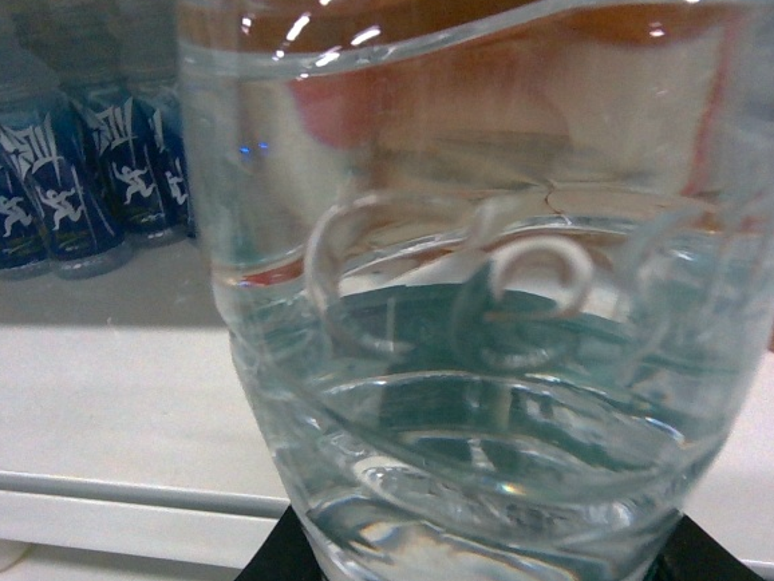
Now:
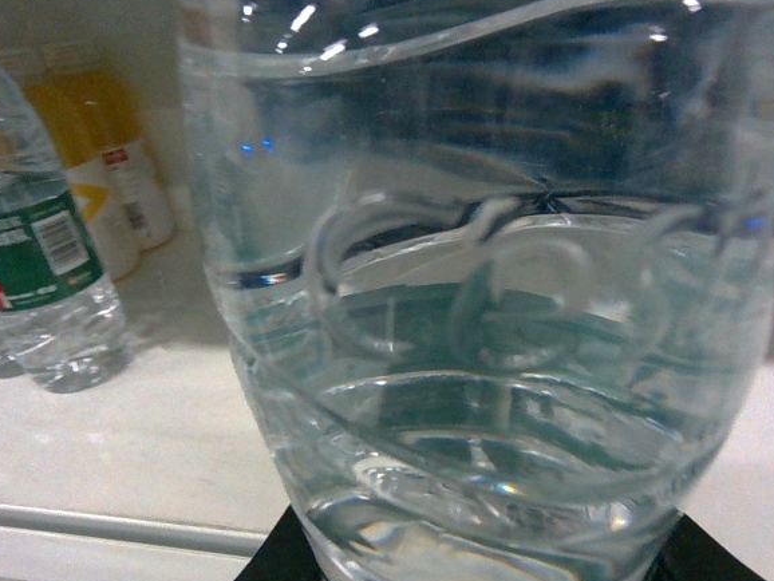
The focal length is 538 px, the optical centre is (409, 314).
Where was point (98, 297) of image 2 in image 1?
out of view
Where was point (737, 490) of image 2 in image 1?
[174, 411]
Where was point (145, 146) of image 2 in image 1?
out of view
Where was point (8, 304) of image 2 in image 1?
out of view
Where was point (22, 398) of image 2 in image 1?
out of view
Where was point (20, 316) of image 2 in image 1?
out of view
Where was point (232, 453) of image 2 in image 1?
out of view
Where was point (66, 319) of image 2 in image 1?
out of view
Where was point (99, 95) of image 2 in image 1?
out of view
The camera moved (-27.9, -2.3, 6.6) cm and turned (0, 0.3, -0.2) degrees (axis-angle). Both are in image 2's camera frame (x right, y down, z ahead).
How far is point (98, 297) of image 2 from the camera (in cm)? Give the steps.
Same point in image 1: out of view, so can't triangulate
Estimated depth ≈ 32.7 cm
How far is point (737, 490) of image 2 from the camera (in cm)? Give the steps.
Same point in image 1: (174, 411)
Lens distortion: small
Without the rotation = (174, 411) rotated by (0, -0.3, 0.2) degrees = (170, 410)
Parallax in x = 170 − 737 = -567 px
Pixels from centre = 170 − 409 = -239 px
Depth = (focal length × move right − pixels from centre × move ahead) / parallax = (538 × (-27.9) − (-239) × 6.6) / (-567) = (-15010.2 − (-1577.4)) / (-567) = -13432.8 / (-567) = 23.7 cm
